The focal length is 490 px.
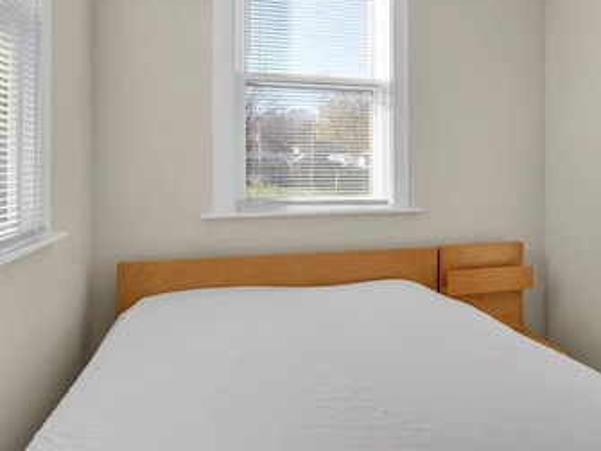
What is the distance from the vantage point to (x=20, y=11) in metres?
1.54

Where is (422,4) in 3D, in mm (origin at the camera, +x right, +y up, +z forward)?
(681, 1229, 2542)

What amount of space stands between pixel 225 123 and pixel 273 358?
1.29 m

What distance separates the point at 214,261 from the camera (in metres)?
2.47

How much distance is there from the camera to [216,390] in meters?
1.37

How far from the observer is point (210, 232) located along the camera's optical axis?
2.53 meters

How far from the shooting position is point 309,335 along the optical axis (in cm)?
175

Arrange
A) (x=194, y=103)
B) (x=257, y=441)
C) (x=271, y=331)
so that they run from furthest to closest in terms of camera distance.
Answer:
1. (x=194, y=103)
2. (x=271, y=331)
3. (x=257, y=441)

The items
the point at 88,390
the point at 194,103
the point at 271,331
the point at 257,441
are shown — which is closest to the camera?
the point at 257,441

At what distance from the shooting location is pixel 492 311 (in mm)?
2708

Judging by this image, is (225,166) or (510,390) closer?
(510,390)

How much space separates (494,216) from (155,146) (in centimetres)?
188

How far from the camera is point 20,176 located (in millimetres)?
1576

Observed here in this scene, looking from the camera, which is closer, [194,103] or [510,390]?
[510,390]

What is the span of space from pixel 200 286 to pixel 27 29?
1.29 meters

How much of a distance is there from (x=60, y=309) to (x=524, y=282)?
7.31 feet

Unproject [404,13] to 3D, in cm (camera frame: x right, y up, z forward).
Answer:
(57, 115, 250)

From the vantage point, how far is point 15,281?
5.23 feet

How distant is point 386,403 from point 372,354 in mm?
308

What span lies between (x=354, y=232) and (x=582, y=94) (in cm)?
147

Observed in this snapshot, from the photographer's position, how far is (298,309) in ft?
6.59

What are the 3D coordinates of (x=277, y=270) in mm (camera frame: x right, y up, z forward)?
(-94, -209, 2501)
